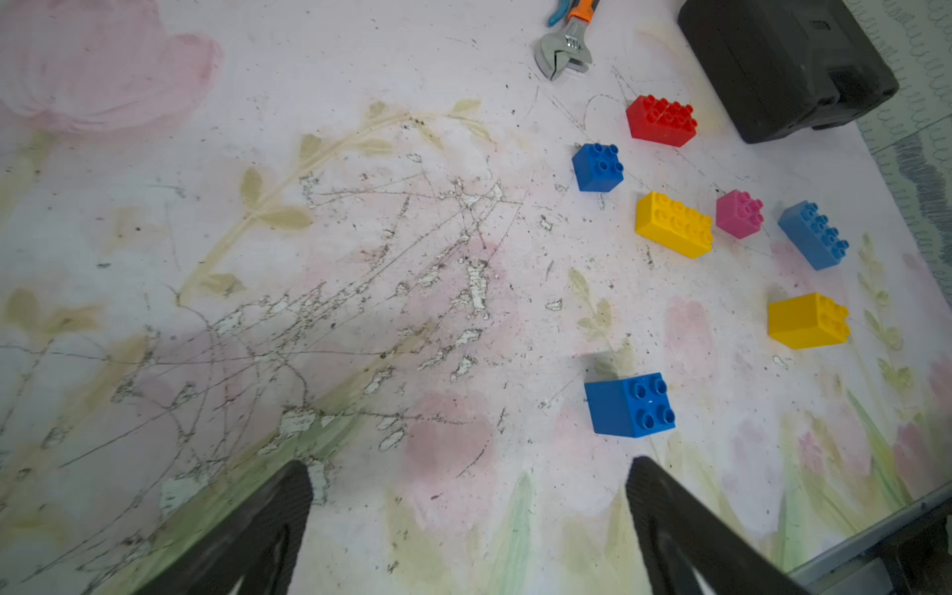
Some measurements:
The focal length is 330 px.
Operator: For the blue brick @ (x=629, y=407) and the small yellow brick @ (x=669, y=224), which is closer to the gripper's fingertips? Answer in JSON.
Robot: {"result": "blue brick"}
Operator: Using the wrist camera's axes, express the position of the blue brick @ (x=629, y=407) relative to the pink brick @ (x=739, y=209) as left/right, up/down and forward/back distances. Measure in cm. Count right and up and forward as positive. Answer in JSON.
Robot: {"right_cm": -16.0, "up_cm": -13.7, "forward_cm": -11.7}
